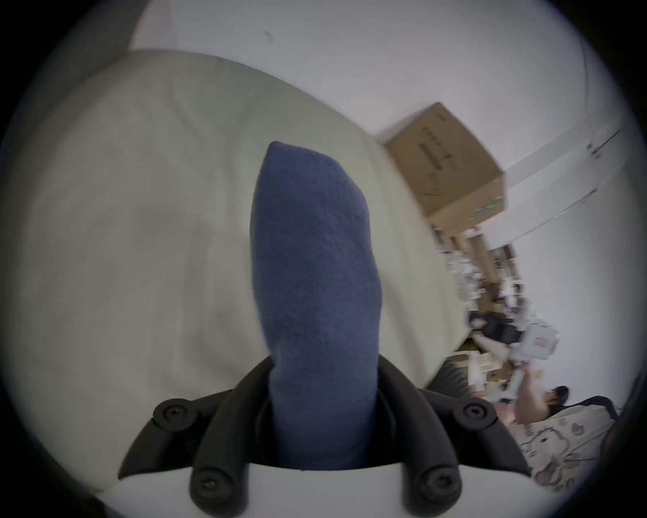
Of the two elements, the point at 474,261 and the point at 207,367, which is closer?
the point at 207,367

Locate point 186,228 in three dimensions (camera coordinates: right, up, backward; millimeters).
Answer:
(-165, 38, -192)

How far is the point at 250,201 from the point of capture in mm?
266

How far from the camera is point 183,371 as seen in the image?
5.32 inches

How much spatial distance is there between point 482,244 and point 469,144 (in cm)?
122.6

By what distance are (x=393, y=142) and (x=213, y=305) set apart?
51.63 inches

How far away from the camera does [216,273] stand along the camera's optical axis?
0.653 ft

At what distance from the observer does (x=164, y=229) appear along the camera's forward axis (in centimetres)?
17.2

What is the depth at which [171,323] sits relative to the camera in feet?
0.482

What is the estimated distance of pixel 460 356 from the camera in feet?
2.726

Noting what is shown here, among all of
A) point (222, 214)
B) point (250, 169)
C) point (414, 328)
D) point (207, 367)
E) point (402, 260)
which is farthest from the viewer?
point (402, 260)

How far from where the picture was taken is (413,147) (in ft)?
3.061

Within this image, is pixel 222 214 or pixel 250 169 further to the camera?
pixel 250 169

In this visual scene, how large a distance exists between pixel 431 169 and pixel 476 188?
0.274 metres

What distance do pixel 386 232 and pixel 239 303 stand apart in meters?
0.426

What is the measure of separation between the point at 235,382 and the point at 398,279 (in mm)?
410

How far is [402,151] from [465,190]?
47.5 cm

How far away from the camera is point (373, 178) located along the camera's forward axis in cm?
62.6

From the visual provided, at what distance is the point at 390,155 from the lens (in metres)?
1.043

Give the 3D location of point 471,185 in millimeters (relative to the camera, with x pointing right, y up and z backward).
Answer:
(703, 355, -691)

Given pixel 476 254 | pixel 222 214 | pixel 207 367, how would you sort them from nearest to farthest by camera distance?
pixel 207 367, pixel 222 214, pixel 476 254

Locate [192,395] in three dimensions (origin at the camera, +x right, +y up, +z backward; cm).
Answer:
(-13.1, -13.6, -13.0)

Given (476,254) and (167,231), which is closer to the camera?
(167,231)
